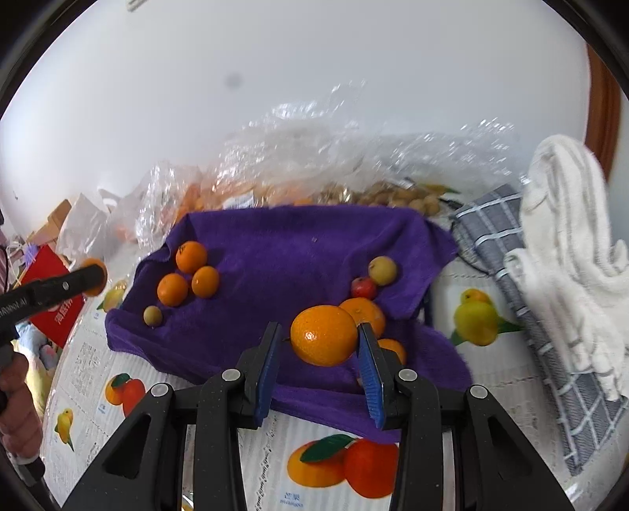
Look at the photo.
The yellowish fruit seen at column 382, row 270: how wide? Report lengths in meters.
~0.027 m.
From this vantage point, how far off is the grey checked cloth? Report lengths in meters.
~0.214 m.
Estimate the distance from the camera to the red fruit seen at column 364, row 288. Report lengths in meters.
~0.207 m.
